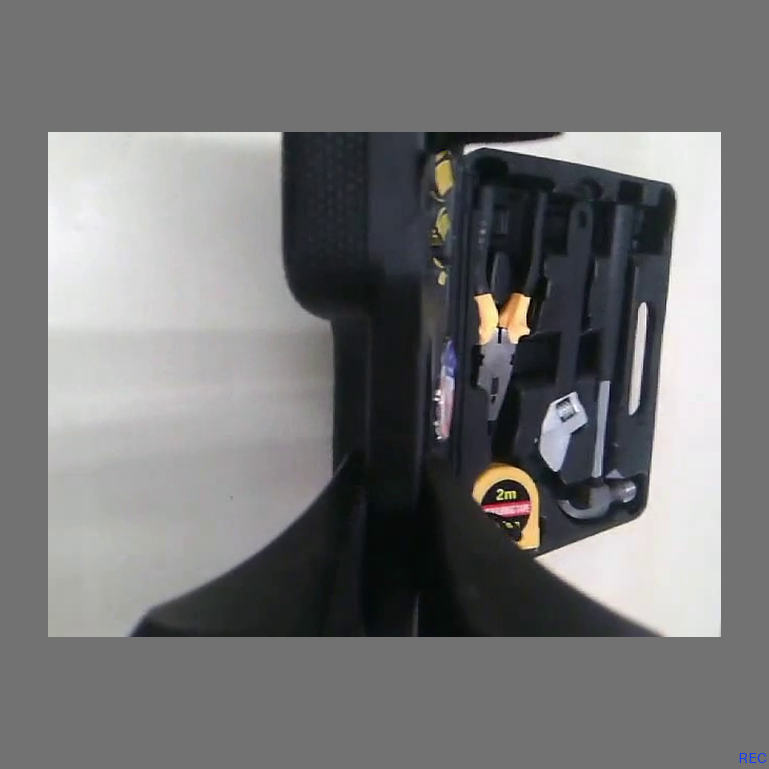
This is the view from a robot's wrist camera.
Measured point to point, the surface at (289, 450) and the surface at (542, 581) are 24.3 cm apart.
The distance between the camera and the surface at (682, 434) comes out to 49.2 cm.
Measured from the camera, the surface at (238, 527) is 28.9 cm away.
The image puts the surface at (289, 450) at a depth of 29.9 cm.
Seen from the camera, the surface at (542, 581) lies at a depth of 6.9 cm.
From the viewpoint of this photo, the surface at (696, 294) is 47.7 cm away.
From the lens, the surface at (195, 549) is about 27.7 cm away.
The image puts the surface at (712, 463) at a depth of 54.1 cm.
